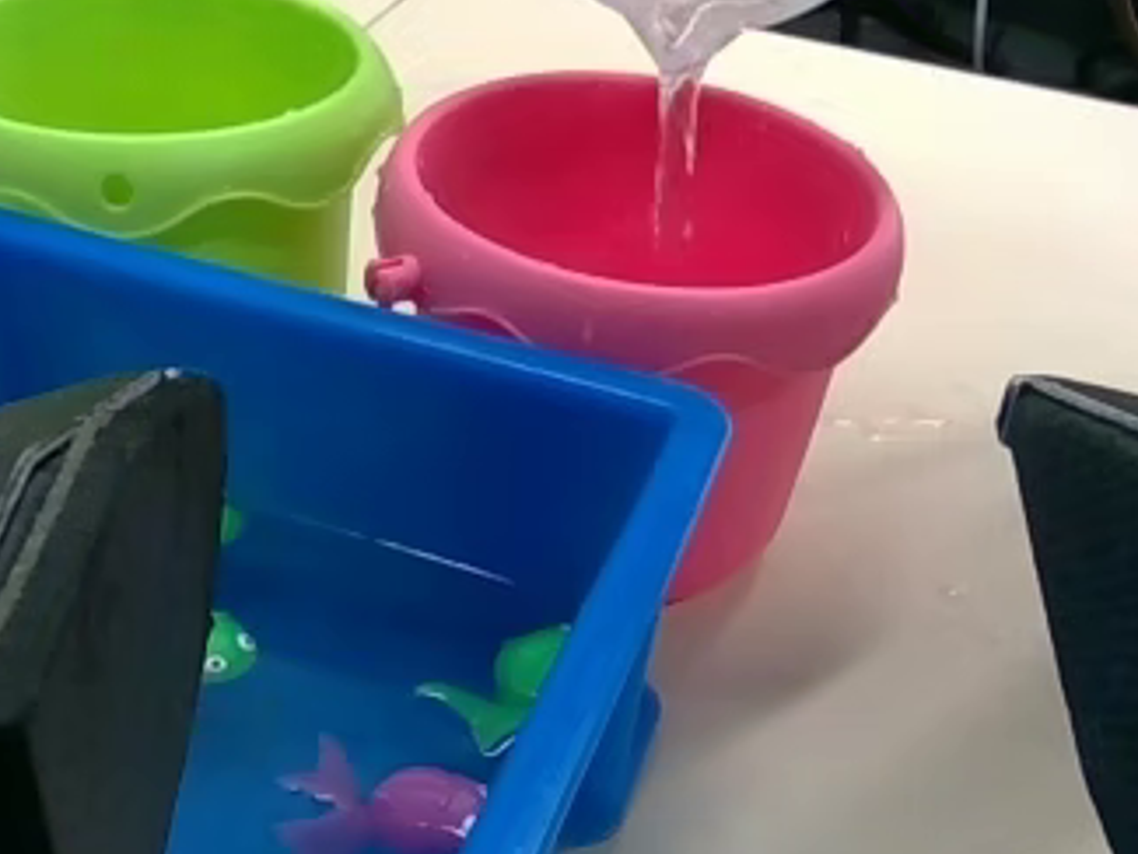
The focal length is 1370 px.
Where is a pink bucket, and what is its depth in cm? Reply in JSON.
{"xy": [516, 187], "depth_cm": 35.2}
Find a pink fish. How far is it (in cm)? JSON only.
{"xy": [421, 813], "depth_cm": 25.3}
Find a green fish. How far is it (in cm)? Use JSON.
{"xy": [516, 656], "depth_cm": 28.0}
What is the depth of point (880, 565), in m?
0.348
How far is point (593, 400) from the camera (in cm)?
26.1
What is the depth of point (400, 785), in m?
0.259
